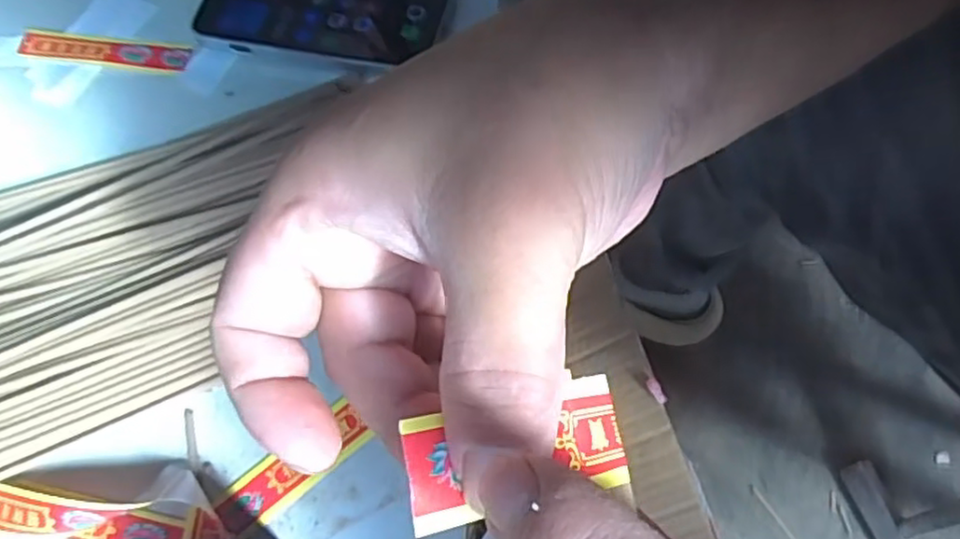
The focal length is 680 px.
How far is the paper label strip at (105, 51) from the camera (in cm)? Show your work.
Edge pixels: (18, 43), (190, 61)
True size ≈ 11.5 cm
Size in the image = sqrt((190 - 18)^2 + (61 - 43)^2) = 173 px
Distance = focal length * true size / size in the image = 680 * 11.5 / 173 = 45.2 cm
